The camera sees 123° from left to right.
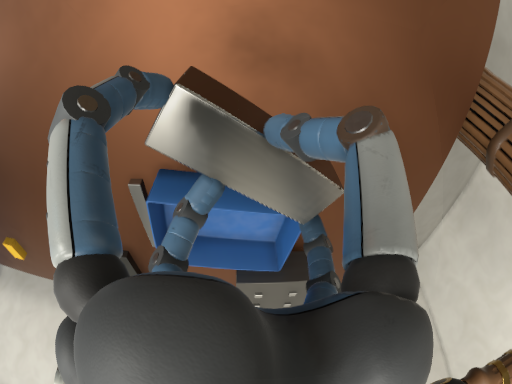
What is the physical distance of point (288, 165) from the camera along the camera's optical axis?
0.539 feet

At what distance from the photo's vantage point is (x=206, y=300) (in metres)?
0.032

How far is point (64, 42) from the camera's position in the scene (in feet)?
0.960

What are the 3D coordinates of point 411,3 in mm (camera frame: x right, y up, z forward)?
(295, 358, 281)

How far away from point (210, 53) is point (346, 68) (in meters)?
0.252

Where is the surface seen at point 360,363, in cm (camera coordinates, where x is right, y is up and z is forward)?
(2.0, -3.4, 3.5)

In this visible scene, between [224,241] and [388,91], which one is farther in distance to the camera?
[224,241]

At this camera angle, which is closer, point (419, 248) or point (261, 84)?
point (261, 84)

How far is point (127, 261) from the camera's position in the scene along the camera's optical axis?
2.319 feet

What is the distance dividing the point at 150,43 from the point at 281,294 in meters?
0.761

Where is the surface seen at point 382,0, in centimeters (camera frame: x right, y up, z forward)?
(22.8, 34.6, 28.8)

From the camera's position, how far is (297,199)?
0.615 ft

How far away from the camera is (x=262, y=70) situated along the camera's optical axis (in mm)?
389

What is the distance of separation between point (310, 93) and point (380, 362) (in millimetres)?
455

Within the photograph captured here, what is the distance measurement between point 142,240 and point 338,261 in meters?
0.715

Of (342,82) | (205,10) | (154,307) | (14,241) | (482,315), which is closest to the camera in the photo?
(154,307)

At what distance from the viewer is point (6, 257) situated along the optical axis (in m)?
0.854

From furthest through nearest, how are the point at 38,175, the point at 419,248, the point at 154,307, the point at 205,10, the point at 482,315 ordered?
the point at 419,248, the point at 482,315, the point at 38,175, the point at 205,10, the point at 154,307

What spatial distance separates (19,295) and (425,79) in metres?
4.272

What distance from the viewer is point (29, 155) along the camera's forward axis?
0.449 metres

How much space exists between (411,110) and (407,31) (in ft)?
0.605

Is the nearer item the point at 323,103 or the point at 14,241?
the point at 323,103

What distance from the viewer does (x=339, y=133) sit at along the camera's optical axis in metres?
0.090
